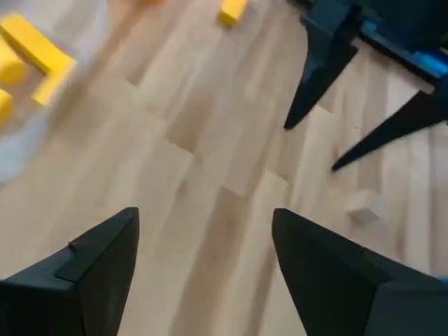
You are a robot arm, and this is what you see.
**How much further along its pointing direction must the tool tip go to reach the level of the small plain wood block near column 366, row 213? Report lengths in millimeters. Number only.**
230

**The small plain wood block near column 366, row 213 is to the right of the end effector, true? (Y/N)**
Y

